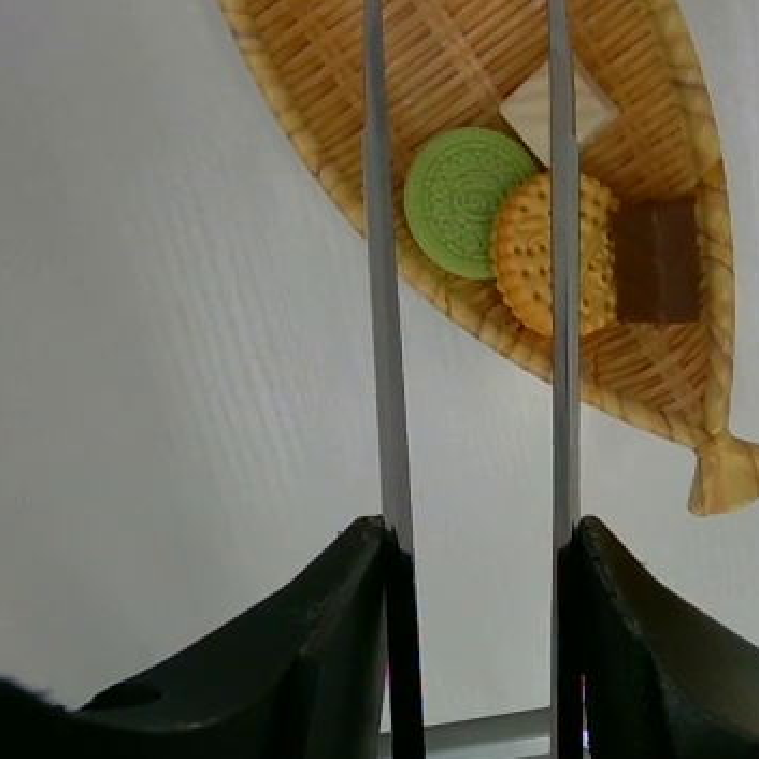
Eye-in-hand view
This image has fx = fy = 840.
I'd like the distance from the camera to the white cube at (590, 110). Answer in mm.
About 242 mm.

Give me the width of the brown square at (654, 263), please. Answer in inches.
About 0.9 in.

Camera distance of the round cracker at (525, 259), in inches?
About 9.4 in.

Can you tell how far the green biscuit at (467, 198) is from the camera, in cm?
About 24.4 cm.

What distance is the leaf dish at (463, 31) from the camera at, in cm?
About 24.4 cm.

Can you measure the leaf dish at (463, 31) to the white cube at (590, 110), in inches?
About 1.7 in.

